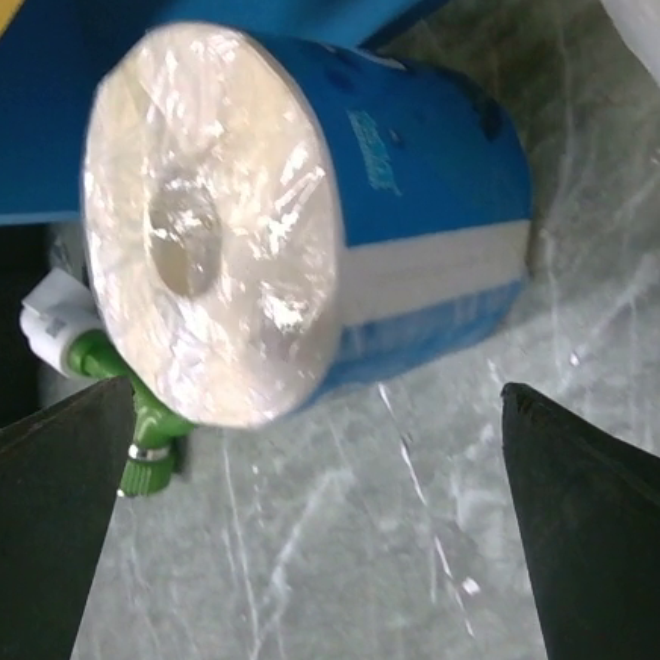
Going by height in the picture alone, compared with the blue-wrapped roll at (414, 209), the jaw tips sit lower.
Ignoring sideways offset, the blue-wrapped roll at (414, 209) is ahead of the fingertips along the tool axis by 1.7 inches.
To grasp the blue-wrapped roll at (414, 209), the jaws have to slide right.
